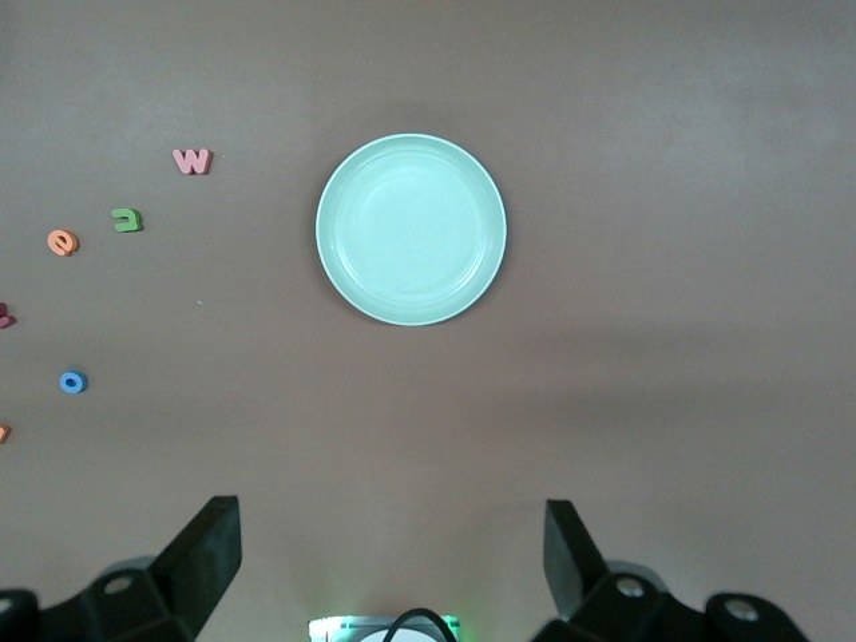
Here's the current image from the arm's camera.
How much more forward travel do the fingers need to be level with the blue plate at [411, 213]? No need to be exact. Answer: Close to 0.41 meters.
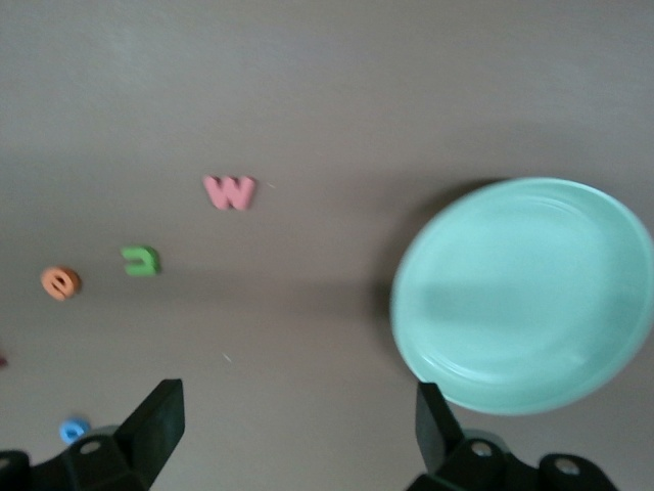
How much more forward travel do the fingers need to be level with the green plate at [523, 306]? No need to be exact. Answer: Close to 0.16 meters.
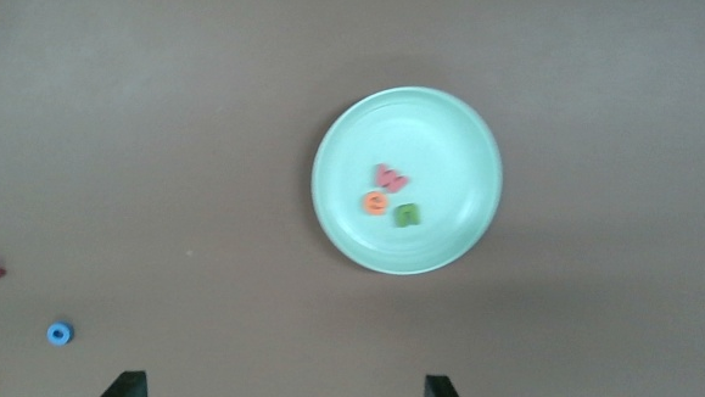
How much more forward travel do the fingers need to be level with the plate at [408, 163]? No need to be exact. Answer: Close to 0.36 meters.
